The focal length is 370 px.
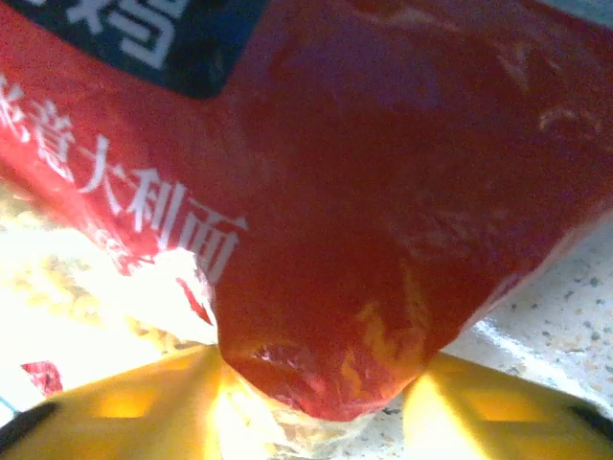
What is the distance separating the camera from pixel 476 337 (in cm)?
10.4

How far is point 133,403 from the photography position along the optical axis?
7.2 cm

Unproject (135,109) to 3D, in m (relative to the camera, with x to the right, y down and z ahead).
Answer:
(-0.028, -0.019, 0.060)

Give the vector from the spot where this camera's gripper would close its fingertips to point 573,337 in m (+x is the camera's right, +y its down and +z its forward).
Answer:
(0.067, -0.007, 0.001)

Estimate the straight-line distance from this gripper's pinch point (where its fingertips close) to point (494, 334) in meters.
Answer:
0.05

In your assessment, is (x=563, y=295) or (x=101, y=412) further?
(x=563, y=295)

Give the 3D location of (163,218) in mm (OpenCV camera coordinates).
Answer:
(-26, -2, 67)

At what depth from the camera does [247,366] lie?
2.91 inches

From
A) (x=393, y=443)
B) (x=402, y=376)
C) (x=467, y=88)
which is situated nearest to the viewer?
(x=467, y=88)

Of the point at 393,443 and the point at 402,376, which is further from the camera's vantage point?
the point at 393,443

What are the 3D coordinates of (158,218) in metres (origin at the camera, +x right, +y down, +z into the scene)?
(-0.027, -0.002, 0.067)

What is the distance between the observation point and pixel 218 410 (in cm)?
8.9

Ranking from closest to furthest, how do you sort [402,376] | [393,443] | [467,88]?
[467,88] < [402,376] < [393,443]

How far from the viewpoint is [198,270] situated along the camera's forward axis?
0.234 feet

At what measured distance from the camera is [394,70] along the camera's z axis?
5.4 centimetres

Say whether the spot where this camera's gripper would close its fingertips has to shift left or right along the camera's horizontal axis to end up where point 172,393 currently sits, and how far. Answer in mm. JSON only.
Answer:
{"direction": "left", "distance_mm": 25}

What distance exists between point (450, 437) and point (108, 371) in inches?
4.22

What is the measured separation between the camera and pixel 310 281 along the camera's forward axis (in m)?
0.07

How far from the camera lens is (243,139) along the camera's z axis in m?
0.06

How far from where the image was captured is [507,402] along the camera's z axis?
2.70 inches

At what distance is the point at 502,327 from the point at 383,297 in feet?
0.17

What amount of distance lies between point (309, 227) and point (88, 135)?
0.04 meters

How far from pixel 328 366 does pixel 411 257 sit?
2.7 centimetres

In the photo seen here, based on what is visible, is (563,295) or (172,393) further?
(563,295)

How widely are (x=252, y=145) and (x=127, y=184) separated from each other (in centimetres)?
2.4

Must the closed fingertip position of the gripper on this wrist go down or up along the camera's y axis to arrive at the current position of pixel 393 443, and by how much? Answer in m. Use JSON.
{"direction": "down", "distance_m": 0.043}
